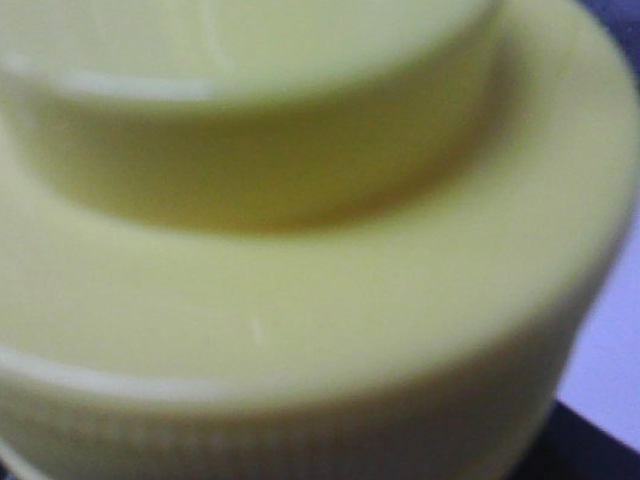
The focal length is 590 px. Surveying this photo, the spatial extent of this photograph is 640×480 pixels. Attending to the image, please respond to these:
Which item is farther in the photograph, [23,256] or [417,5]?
[417,5]

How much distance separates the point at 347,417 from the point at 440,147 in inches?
1.44

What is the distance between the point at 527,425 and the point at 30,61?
2.78 inches

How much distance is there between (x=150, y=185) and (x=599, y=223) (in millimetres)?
50

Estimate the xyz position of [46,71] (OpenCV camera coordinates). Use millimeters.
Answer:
(-31, -19, 64)

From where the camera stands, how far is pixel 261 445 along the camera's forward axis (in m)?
0.055

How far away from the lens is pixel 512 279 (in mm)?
61

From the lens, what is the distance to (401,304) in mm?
59

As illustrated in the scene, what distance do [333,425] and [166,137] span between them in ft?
0.115

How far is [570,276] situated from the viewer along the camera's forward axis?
6.3 centimetres

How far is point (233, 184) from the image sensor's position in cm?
6.7

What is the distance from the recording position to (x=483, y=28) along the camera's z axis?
80 mm

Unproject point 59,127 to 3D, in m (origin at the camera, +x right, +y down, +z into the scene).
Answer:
(-0.029, -0.013, 0.065)

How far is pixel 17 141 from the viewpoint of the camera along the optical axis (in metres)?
0.067

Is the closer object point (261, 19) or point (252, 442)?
point (252, 442)

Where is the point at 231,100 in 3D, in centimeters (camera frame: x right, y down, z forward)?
(-1.0, -1.6, 6.6)

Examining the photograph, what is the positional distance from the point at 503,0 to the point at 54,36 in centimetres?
6.2

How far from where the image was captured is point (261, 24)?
0.244ft

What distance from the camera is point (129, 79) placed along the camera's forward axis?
0.064m

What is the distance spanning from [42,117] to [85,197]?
10 mm
